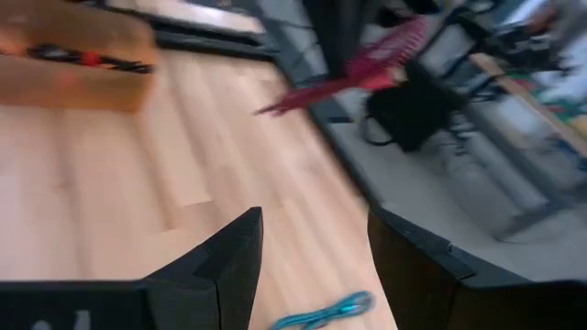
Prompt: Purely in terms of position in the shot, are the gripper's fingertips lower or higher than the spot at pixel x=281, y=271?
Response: higher

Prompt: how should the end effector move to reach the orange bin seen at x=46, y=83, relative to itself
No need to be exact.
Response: 273mm to the left, 29mm up, 231mm forward

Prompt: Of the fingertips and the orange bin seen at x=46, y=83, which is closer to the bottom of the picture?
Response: the fingertips

